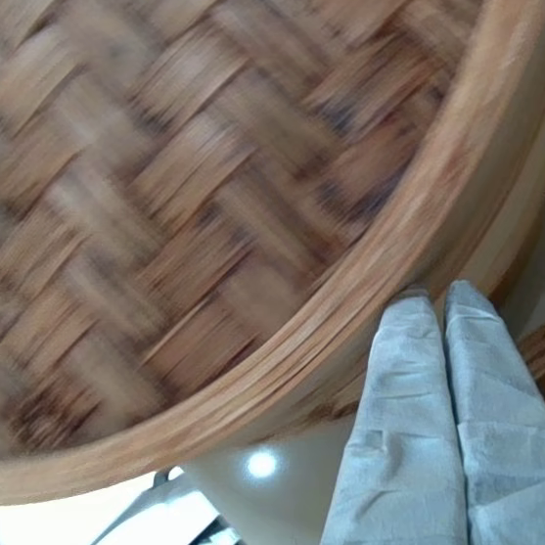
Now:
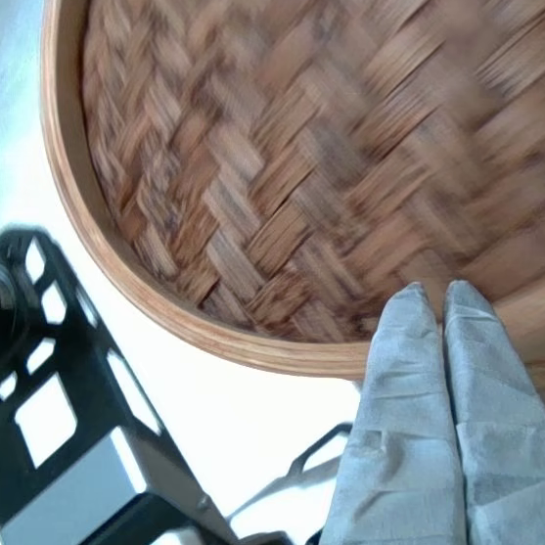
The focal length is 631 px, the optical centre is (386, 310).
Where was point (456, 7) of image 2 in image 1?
[95, 8]
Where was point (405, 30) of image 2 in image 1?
[33, 40]
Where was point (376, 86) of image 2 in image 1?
[3, 118]
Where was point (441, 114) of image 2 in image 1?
[90, 157]
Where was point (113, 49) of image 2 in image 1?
out of view
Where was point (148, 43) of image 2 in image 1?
out of view
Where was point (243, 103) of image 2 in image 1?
out of view
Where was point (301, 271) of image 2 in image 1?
out of view
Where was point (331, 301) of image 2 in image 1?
out of view
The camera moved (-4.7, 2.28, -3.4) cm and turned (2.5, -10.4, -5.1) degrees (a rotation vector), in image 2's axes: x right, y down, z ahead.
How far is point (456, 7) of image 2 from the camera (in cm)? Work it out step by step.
Same point in image 1: (95, 8)
Lens distortion: small
Without the rotation = (95, 8) rotated by (-2.5, 10.4, 5.1) degrees = (252, 40)
Parallax in x = 252 − 456 = -204 px
Pixels from centre = 252 − 386 = -134 px
Depth = (focal length × move right − pixels from centre × move ahead) ÷ parallax = (631 × (-4.7) − (-134) × (-3.4)) ÷ (-204) = (-2965.7 − 455.6) ÷ (-204) = -3421.3 ÷ (-204) = 16.8 cm
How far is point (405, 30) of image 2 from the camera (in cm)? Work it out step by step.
Same point in image 1: (33, 40)
Lens distortion: small
Without the rotation = (33, 40) rotated by (-2.5, 10.4, 5.1) degrees = (196, 68)
Parallax in x = 196 − 405 = -209 px
Pixels from centre = 196 − 386 = -190 px
Depth = (focal length × move right − pixels from centre × move ahead) ÷ parallax = (631 × (-4.7) − (-190) × (-3.4)) ÷ (-209) = (-2965.7 − 646) ÷ (-209) = -3611.7 ÷ (-209) = 17.3 cm
